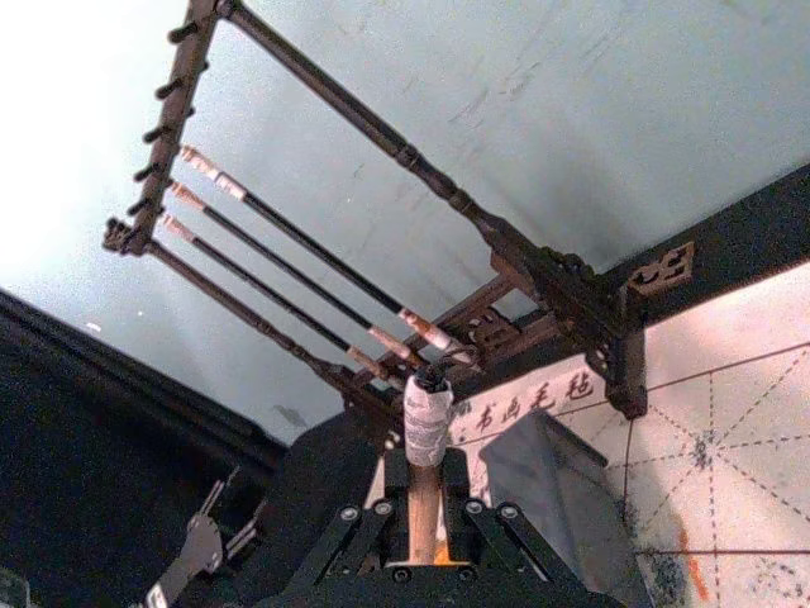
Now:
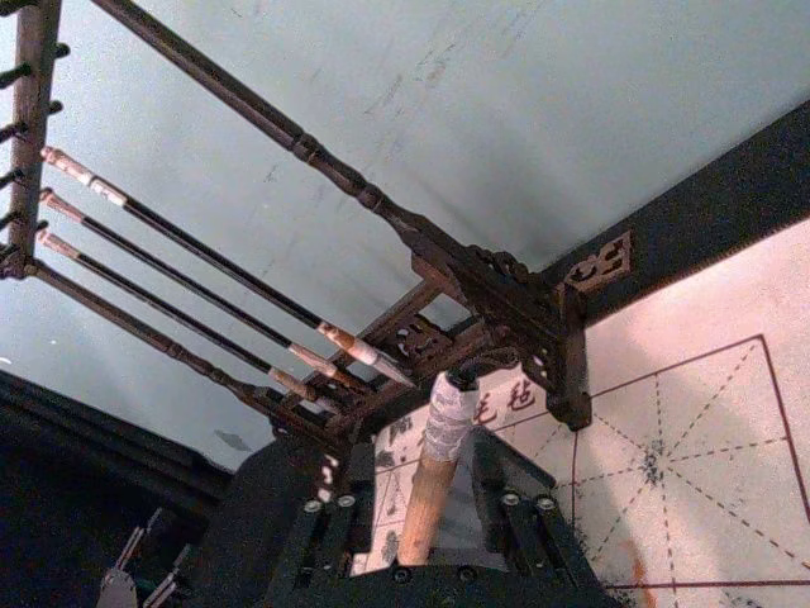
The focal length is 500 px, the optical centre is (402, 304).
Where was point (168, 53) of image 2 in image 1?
[300, 74]
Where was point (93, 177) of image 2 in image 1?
[219, 173]
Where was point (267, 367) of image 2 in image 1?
[346, 347]
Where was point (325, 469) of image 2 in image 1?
[388, 443]
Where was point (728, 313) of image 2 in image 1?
[783, 321]
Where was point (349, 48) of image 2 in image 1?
[442, 64]
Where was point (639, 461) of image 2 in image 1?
[690, 448]
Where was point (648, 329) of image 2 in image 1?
[706, 332]
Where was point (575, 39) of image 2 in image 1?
[653, 62]
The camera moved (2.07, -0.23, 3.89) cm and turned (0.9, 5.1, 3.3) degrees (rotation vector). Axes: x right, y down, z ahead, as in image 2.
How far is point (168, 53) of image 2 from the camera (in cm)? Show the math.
Match in image 1: (300, 74)
Lens distortion: small
With the camera's turn undone = (300, 74) rotated by (-0.9, -5.1, -3.3) degrees = (240, 86)
Disparity in x = 240 - 168 = 72 px
Pixels from centre = 240 - 402 = -162 px
Depth = (focal length * move right - pixels from centre * move ahead) / disparity = (500 * 2.07 - (-162) * 3.89) / 72 = (1035 - (-630.18)) / 72 = 1665.18 / 72 = 23.1 cm
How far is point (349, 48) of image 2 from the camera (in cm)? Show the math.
Match in image 1: (442, 64)
Lens distortion: small
With the camera's turn undone = (442, 64) rotated by (-0.9, -5.1, -3.3) degrees = (384, 73)
Disparity in x = 384 - 349 = 35 px
Pixels from centre = 384 - 402 = -18 px
Depth = (focal length * move right - pixels from centre * move ahead) / disparity = (500 * 2.07 - (-18) * 3.89) / 35 = (1035 - (-70.02)) / 35 = 1105.02 / 35 = 31.6 cm
